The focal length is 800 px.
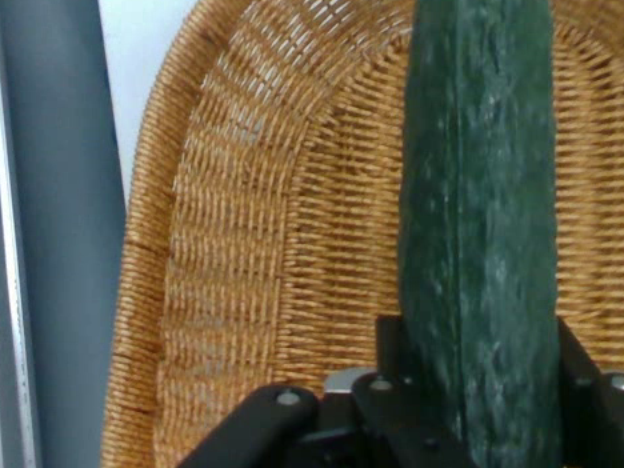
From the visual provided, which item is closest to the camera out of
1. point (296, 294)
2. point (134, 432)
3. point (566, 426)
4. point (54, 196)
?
point (566, 426)

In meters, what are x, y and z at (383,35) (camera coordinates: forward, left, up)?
(0.382, -0.034, 0.095)

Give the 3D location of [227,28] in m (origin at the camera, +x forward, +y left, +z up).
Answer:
(0.353, 0.037, 0.090)

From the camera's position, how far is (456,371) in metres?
0.144

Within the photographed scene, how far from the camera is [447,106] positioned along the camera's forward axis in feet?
0.505

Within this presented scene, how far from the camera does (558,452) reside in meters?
0.145

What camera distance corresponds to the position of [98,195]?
2.219ft

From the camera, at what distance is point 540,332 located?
14.6 centimetres

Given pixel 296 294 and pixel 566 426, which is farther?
pixel 296 294

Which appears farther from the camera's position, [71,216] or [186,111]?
[71,216]

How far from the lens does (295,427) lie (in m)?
0.128

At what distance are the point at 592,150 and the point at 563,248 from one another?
0.146ft

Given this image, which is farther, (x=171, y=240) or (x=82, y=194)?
(x=82, y=194)

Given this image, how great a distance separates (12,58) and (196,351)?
1.294 feet

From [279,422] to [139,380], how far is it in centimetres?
22.0

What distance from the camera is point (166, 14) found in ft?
1.479

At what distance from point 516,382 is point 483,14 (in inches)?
2.73

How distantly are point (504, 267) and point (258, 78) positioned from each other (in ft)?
0.829

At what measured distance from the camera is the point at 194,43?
0.345 metres

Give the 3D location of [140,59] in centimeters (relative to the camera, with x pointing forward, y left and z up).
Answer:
(45.3, 9.6, 9.8)

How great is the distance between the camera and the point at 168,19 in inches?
17.71

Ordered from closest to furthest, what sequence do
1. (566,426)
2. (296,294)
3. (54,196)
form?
(566,426) < (296,294) < (54,196)
